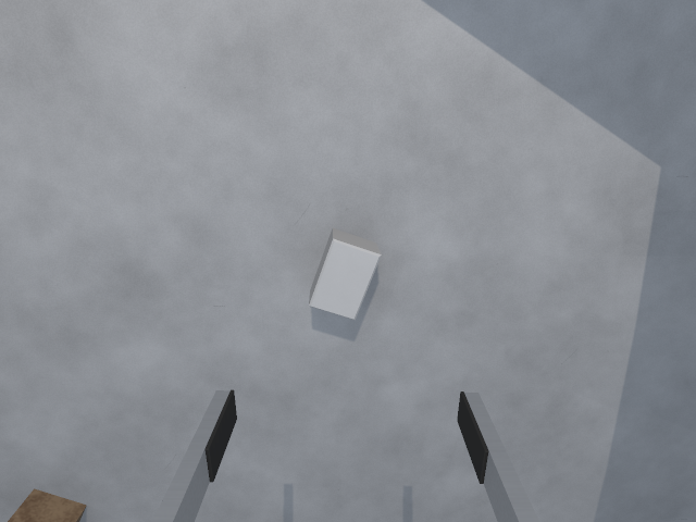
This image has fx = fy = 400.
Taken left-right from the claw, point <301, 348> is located 3 cm left.
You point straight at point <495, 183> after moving 9 cm right and 4 cm up.
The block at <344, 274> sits 12 cm from the gripper's fingertips.
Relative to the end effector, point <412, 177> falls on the right.
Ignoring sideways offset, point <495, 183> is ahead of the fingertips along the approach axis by 15 cm.
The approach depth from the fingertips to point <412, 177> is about 15 cm.
